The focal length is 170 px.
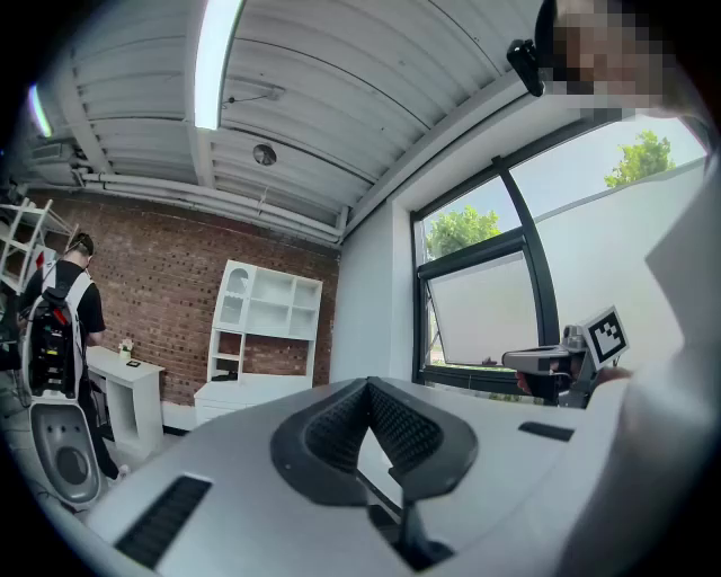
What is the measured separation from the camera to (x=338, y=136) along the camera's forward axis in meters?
1.16

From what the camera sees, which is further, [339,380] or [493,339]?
[339,380]

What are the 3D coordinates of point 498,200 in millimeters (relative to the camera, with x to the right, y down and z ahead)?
(979, -649, 954)

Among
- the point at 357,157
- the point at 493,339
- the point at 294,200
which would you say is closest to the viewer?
the point at 493,339

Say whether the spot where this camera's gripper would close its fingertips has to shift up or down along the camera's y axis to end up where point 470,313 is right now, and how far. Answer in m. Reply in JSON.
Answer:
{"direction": "down", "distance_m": 0.126}

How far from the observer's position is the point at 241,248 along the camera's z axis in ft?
5.63

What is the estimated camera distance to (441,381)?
105.3 cm

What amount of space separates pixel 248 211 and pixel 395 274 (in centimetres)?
169.4

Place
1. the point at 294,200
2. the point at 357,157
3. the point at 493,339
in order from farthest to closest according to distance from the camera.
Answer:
1. the point at 294,200
2. the point at 357,157
3. the point at 493,339

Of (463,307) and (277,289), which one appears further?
(277,289)

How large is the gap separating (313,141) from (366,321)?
1.70 metres

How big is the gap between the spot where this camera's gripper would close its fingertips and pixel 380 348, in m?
1.23

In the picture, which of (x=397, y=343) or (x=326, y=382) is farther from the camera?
(x=326, y=382)

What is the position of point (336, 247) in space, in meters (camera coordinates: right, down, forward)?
(-0.387, -0.609, 2.396)

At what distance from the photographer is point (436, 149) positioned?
102.5 cm

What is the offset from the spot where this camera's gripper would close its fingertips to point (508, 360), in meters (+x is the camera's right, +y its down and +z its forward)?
(0.229, 0.062, 0.105)

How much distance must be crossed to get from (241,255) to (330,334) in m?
1.44

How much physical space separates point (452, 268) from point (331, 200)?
1609 mm

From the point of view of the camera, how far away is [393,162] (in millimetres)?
1394

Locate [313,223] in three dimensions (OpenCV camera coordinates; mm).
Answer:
(-554, -741, 1800)

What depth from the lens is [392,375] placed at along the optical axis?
1126mm

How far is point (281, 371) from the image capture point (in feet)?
5.57

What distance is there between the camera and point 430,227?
1.50 m

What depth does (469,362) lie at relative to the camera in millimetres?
1060

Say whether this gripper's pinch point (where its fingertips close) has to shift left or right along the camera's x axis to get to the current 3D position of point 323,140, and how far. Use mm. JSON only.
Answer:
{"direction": "left", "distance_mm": 352}

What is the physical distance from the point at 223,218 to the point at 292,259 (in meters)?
1.02

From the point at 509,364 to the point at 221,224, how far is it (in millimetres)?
2547
